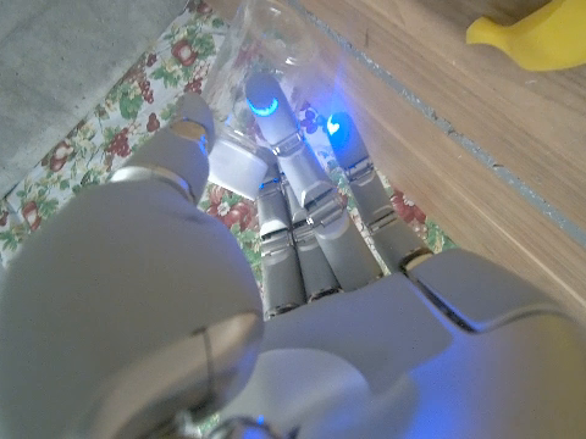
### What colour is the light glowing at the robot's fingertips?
The light glowing at the fingertips is bright blue.

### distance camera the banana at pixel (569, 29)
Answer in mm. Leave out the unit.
125

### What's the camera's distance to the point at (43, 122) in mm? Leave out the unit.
867

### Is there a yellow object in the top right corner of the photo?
Yes, there is a yellow object in the top right corner.

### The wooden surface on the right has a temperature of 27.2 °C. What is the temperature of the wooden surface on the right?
27.2 °C

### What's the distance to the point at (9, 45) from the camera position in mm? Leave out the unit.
751

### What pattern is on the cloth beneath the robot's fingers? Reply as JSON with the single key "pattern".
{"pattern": "flowers and fruit with green leaves"}

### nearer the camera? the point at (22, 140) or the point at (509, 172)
point at (509, 172)

